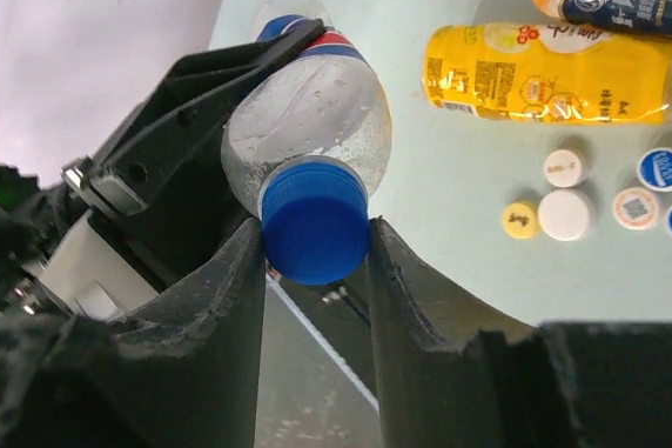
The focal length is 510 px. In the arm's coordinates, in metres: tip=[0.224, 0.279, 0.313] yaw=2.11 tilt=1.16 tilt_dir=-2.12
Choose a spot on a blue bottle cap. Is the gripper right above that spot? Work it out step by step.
Blue bottle cap: pixel (313, 201)
Spot straight below the gripper: (630, 209)
Gap right in the image ≈ 0.015 m (measured parallel to the ground, though from here the point appears left of the landing spot)
Gap up in the image ≈ 0.008 m
Image right, in the arm's axes = (cos(yaw), sin(yaw)) = (cos(2.11), sin(2.11)) = (-0.513, 0.858)
Image up, in the arm's axes = (-sin(yaw), cos(yaw)) = (-0.858, -0.513)
Move = gap right × image right + gap up × image up = 0.015 × (-0.513, 0.858) + 0.008 × (-0.858, -0.513) = (-0.015, 0.009) m
New position = tip + move = (0.224, 0.279) + (-0.015, 0.009) = (0.209, 0.288) m
Length of the move = √((-0.015)² + 0.009²) = 0.017 m
Lined up (within 0.02 m)? 0.017 < 0.02, so yes
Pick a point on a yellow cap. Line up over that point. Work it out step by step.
Yellow cap: pixel (521, 224)
Spot straight below the gripper: (630, 209)
Gap right in the image ≈ -0.079 m
Gap up in the image ≈ -0.012 m
Image right, in the arm's axes = (cos(yaw), sin(yaw)) = (cos(2.11), sin(2.11)) = (-0.513, 0.858)
Image up, in the arm's axes = (-sin(yaw), cos(yaw)) = (-0.858, -0.513)
Move = gap right × image right + gap up × image up = -0.079 × (-0.513, 0.858) + (-0.012) × (-0.858, -0.513) = (0.051, -0.062) m
New position = tip + move = (0.224, 0.279) + (0.051, -0.062) = (0.275, 0.217) m
Length of the move = √(0.051² + (-0.062)²) = 0.080 m
Lined up already (within 0.02 m)? 0.080 ≥ 0.02, so no
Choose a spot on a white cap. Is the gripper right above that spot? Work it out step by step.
White cap: pixel (565, 206)
Spot straight below the gripper: (630, 209)
Gap right in the image ≈ -0.044 m
Gap up in the image ≈ 0.002 m
Image right, in the arm's axes = (cos(yaw), sin(yaw)) = (cos(2.11), sin(2.11)) = (-0.513, 0.858)
Image up, in the arm's axes = (-sin(yaw), cos(yaw)) = (-0.858, -0.513)
Move = gap right × image right + gap up × image up = -0.044 × (-0.513, 0.858) + 0.002 × (-0.858, -0.513) = (0.021, -0.039) m
New position = tip + move = (0.224, 0.279) + (0.021, -0.039) = (0.245, 0.240) m
Length of the move = √(0.021² + (-0.039)²) = 0.044 m
Lined up (within 0.02 m)? 0.044 ≥ 0.02, so no
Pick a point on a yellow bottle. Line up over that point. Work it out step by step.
Yellow bottle: pixel (569, 74)
Spot straight below the gripper: (630, 209)
Gap right in the image ≈ -0.024 m
Gap up in the image ≈ 0.092 m
Image right, in the arm's axes = (cos(yaw), sin(yaw)) = (cos(2.11), sin(2.11)) = (-0.513, 0.858)
Image up, in the arm's axes = (-sin(yaw), cos(yaw)) = (-0.858, -0.513)
Move = gap right × image right + gap up × image up = -0.024 × (-0.513, 0.858) + 0.092 × (-0.858, -0.513) = (-0.067, -0.068) m
New position = tip + move = (0.224, 0.279) + (-0.067, -0.068) = (0.157, 0.211) m
Length of the move = √((-0.067)² + (-0.068)²) = 0.095 m
Lined up already (within 0.02 m)? 0.095 ≥ 0.02, so no
